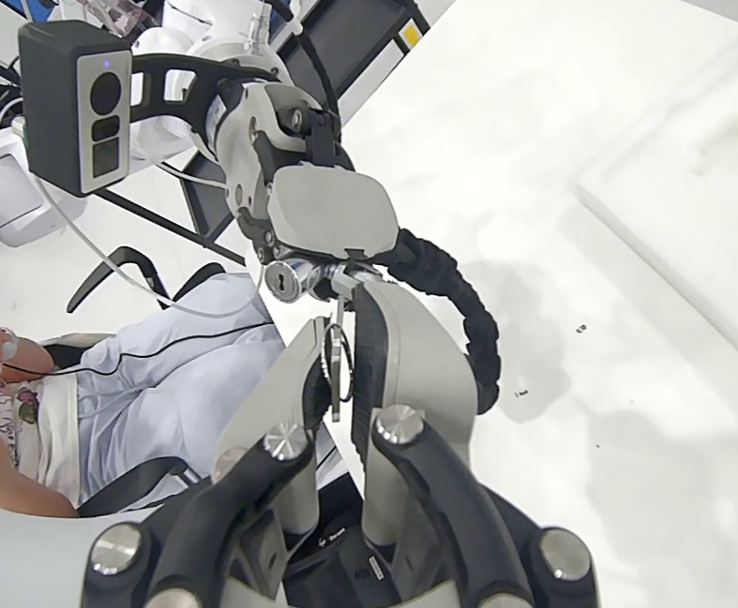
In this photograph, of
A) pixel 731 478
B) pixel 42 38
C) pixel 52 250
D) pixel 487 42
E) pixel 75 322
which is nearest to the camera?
pixel 42 38

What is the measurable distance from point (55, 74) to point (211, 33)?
0.143 meters

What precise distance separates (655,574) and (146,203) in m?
2.788

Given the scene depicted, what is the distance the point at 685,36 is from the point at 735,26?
44 mm

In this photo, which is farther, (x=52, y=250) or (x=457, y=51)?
(x=52, y=250)

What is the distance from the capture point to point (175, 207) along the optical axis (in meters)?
2.343

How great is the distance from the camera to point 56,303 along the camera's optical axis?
279.6 cm

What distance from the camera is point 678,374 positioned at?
0.365 meters

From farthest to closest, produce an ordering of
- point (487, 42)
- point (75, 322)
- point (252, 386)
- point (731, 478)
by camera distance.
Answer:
point (75, 322), point (252, 386), point (487, 42), point (731, 478)

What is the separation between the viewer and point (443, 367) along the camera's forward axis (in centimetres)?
10.6

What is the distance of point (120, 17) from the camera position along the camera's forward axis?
906 mm

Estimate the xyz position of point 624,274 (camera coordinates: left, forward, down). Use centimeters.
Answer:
(-23.3, 41.4, -2.6)

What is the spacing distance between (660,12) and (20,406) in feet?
3.638

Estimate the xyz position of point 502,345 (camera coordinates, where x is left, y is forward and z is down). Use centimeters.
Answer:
(-13.2, 45.8, 4.3)

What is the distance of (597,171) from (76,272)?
10.268 ft

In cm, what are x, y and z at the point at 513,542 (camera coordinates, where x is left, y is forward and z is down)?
(-2.4, 7.3, 4.0)

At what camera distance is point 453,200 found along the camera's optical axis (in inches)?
21.49

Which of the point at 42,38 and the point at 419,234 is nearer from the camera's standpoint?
the point at 42,38

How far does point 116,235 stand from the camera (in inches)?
104.64

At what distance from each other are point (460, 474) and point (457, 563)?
1.7cm

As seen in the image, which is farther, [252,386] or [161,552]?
[252,386]

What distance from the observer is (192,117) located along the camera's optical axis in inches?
10.64

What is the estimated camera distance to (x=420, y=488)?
0.078 m
